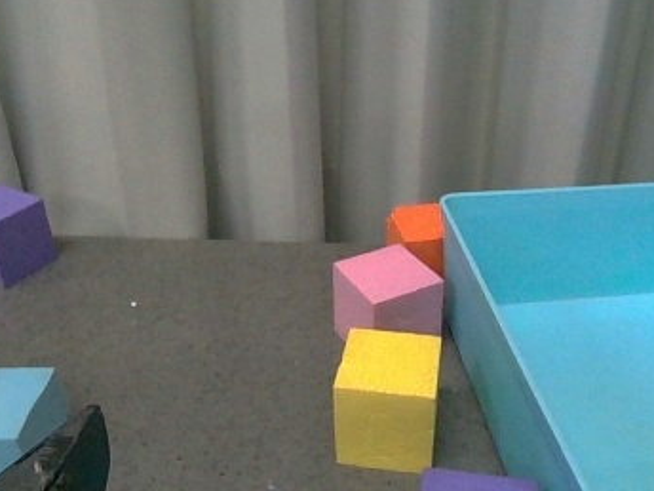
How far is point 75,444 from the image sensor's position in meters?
0.089

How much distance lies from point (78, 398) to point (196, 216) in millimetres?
245

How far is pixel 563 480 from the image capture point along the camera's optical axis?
34.7 centimetres

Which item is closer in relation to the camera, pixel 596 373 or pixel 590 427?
pixel 590 427

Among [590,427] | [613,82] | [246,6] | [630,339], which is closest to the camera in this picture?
[590,427]

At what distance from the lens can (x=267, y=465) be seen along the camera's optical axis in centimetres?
46.9

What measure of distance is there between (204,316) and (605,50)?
0.395m

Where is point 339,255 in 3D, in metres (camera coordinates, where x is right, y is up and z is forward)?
(0.012, -0.010, 0.697)

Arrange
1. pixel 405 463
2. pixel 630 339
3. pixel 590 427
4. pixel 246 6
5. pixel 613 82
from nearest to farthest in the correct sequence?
1. pixel 405 463
2. pixel 590 427
3. pixel 630 339
4. pixel 246 6
5. pixel 613 82

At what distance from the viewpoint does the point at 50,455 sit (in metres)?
0.086

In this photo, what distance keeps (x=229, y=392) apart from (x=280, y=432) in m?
0.057

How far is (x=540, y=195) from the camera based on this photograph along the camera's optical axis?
0.574 metres

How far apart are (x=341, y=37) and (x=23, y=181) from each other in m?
0.333

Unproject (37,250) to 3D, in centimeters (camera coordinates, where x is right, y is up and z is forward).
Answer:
(-25.6, -0.4, 67.3)

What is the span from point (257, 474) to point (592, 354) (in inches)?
10.37

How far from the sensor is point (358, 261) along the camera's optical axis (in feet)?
1.834

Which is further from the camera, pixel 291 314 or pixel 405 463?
pixel 291 314

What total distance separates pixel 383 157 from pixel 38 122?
320mm

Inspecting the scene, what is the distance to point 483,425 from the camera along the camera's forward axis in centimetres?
49.5

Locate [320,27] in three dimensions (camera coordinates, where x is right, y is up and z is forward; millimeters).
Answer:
(-5, 184, 645)

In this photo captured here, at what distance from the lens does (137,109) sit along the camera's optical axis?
2.158ft

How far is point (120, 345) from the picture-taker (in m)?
0.580

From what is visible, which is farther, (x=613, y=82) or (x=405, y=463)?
(x=613, y=82)
